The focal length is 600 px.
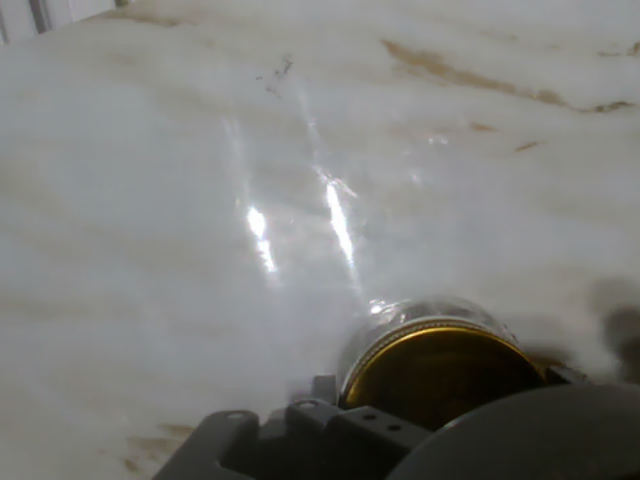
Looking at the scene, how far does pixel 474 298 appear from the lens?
0.288 metres

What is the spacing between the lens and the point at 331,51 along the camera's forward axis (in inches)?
11.92

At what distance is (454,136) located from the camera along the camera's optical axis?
295mm

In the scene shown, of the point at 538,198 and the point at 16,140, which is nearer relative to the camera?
the point at 538,198

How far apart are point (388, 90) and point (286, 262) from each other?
0.099 meters

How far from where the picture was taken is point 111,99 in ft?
1.014

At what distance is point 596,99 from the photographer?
11.45 inches

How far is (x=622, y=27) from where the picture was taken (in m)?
0.293

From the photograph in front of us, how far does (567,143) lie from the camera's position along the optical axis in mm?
290

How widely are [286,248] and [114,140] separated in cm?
10.3

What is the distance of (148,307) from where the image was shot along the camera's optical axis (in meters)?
0.299

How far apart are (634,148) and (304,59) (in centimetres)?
16.6

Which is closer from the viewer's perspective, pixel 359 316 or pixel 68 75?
pixel 359 316

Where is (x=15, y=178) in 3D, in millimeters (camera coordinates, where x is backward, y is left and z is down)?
(-309, 153, -31)

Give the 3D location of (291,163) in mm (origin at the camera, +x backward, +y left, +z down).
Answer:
(-300, 14, -38)

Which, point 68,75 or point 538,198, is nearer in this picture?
point 538,198

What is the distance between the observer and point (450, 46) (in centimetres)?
29.8

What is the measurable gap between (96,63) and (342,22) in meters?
0.126

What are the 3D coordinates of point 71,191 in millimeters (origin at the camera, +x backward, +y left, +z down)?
(-307, 124, -24)

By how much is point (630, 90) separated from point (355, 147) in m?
0.136

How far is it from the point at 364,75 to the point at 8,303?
0.688 feet
